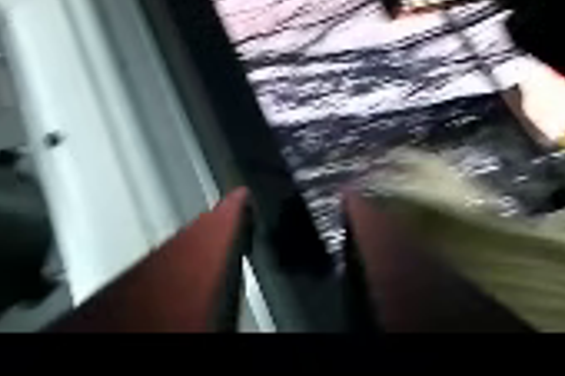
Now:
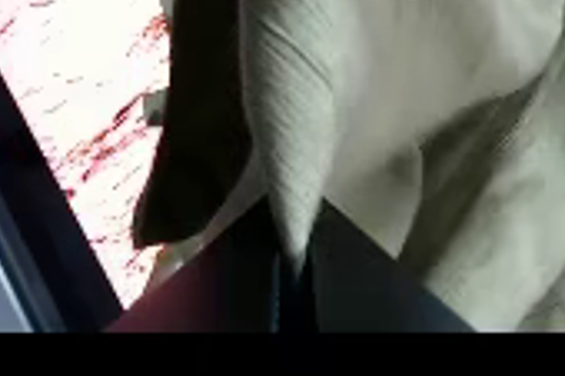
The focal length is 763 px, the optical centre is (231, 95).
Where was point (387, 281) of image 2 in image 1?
on the gripper
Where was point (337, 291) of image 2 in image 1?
on the gripper
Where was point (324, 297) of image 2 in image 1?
on the gripper
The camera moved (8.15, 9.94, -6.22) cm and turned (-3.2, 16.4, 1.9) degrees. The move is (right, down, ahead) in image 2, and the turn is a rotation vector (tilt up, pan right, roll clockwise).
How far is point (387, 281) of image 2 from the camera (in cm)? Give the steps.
Same point in image 1: it moves with the camera, so can't triangulate
Depth by eye ≈ 11.9 cm
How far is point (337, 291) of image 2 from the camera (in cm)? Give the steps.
Same point in image 1: it moves with the camera, so can't triangulate
Depth by eye ≈ 11.6 cm
